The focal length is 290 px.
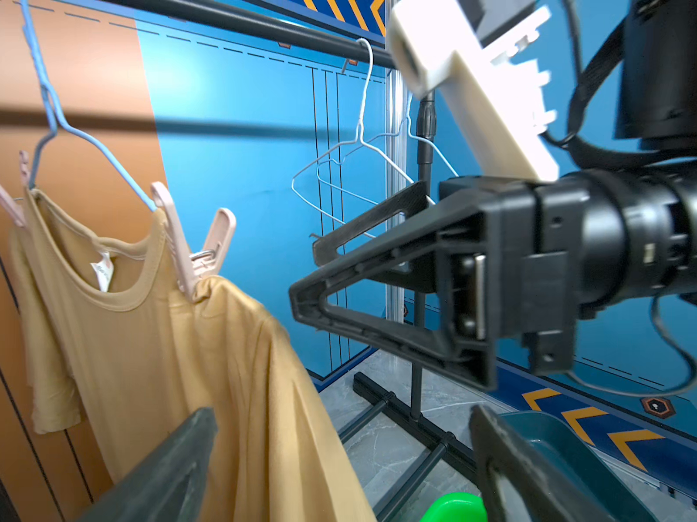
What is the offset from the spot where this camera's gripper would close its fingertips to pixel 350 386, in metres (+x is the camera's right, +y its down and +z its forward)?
(0.006, 0.276, 0.718)

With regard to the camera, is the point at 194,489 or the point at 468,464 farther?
the point at 468,464

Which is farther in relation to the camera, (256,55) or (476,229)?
(256,55)

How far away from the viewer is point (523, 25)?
109 mm

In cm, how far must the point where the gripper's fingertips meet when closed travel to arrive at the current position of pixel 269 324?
7.3

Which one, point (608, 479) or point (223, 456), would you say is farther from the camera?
point (608, 479)

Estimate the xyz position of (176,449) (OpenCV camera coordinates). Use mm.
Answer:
(-43, 44, 73)

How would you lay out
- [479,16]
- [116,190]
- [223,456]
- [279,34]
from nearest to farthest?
[479,16] → [223,456] → [279,34] → [116,190]

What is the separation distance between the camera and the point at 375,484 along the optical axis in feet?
1.863

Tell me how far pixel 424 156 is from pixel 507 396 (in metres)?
0.655

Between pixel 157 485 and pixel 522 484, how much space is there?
0.087m

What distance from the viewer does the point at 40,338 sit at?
309mm

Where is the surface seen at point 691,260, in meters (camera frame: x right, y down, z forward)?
(0.137, 0.000, 0.119)

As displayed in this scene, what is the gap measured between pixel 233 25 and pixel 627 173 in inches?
12.32

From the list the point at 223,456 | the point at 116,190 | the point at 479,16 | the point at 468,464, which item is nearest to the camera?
the point at 479,16

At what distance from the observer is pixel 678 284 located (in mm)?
124

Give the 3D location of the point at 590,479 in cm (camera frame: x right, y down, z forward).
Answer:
(43.8, 36.9, 54.0)

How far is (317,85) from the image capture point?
2.105 ft

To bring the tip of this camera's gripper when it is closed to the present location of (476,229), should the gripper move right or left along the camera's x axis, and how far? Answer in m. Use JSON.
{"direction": "right", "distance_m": 0.043}

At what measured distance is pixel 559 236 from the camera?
0.097 m

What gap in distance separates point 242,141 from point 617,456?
38.96 inches

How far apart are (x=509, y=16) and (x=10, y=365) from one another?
0.607 m

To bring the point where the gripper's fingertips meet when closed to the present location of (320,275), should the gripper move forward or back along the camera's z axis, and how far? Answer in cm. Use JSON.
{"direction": "forward", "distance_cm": 1.9}

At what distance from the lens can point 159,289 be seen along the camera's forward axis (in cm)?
19.4

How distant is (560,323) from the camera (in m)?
0.103

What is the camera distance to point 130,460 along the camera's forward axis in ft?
0.912

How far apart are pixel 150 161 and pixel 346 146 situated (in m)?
0.436
